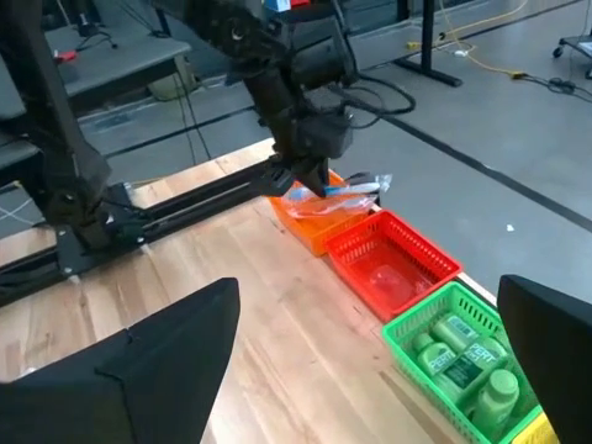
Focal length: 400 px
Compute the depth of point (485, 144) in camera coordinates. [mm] 2285 millimeters
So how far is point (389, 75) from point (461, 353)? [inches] 129.1 inches
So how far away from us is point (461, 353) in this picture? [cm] 38.5 centimeters
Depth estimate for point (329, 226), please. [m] 0.549 meters
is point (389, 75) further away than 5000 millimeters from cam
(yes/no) No
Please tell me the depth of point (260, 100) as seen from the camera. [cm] 48.1 centimeters
